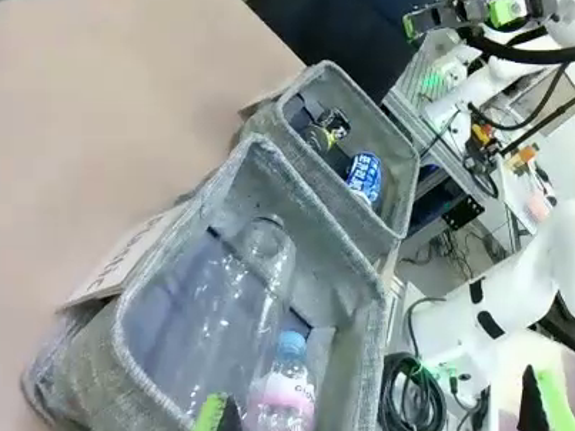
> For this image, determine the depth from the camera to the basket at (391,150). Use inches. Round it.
It's about 33 inches away.
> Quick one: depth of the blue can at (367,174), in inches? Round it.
29 inches from the camera.
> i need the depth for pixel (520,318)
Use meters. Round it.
It's about 0.77 meters away.
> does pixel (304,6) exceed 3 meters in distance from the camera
No
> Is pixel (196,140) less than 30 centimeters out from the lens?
No
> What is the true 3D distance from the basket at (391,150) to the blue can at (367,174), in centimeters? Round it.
Approximately 13 centimeters.
